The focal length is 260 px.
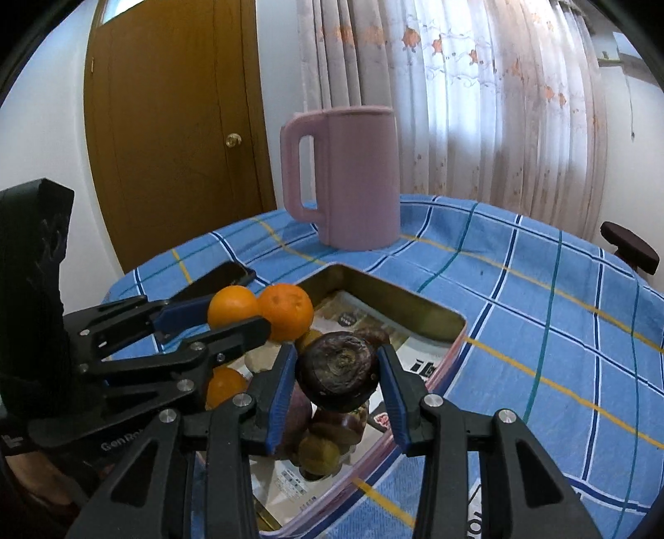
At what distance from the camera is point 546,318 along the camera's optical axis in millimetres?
215

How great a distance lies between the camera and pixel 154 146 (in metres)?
0.681

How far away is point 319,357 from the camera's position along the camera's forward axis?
112mm

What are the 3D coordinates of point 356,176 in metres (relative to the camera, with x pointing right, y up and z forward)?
(0.030, 0.150, 0.327)

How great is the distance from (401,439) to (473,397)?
13.6 cm

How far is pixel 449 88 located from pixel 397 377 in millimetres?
1238

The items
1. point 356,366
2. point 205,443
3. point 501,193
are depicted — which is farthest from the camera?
point 501,193

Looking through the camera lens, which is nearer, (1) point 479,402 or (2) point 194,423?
(2) point 194,423

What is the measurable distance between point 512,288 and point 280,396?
30.8cm

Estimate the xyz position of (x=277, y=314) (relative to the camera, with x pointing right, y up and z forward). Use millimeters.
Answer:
(-42, -21, 183)

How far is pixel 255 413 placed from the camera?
0.074 m

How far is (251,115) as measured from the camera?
0.794 meters

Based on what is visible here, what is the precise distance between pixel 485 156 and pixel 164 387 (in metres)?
1.356

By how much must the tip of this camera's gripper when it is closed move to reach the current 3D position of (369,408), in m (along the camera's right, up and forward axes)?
(0.024, -0.053, 0.039)

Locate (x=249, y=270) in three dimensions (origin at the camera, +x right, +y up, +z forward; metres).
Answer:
(-0.117, 0.019, 0.333)

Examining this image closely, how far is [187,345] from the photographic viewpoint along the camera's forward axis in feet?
0.332

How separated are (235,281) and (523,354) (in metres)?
0.342

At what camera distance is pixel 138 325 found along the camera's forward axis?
4.77 inches

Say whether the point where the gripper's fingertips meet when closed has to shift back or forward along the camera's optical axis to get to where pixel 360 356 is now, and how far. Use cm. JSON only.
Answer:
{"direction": "back", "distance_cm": 1.9}

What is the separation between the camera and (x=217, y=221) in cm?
95.8

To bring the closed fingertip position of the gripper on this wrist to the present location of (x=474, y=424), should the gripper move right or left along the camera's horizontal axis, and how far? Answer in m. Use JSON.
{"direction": "right", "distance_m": 0.046}

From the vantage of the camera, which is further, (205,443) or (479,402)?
(479,402)

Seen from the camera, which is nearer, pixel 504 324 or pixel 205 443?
pixel 205 443

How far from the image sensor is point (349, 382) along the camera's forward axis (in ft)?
0.342

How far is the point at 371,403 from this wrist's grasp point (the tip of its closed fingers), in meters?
0.072

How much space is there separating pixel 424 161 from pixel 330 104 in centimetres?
43.7

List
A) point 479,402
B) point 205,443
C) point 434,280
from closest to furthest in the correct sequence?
point 205,443
point 479,402
point 434,280
